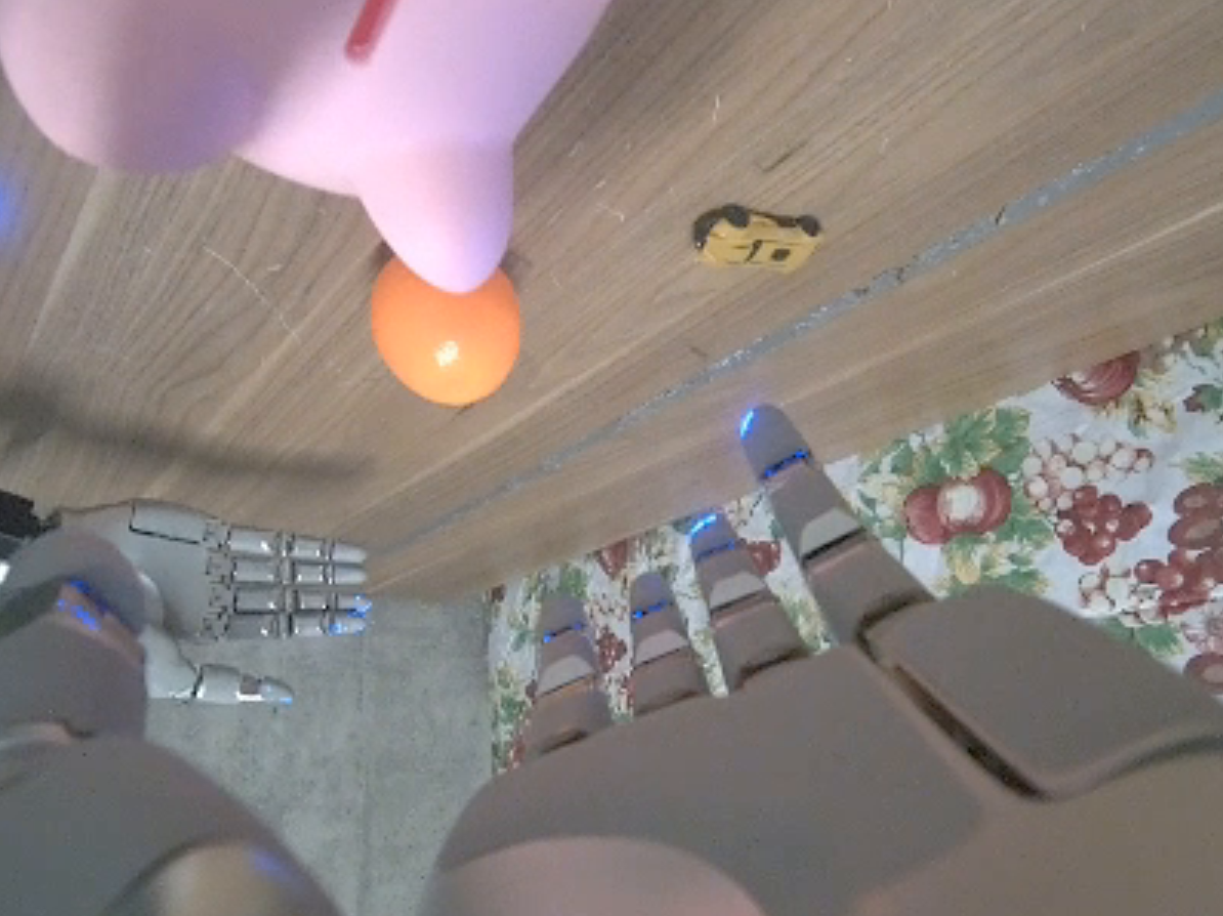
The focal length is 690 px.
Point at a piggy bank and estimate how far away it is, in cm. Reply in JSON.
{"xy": [293, 84], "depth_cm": 13.4}
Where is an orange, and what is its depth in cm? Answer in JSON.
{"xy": [447, 327], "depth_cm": 32.9}
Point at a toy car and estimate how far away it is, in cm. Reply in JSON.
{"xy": [751, 244], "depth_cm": 36.0}
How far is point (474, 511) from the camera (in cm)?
74.9
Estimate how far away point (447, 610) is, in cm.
113.3
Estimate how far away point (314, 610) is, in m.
0.52
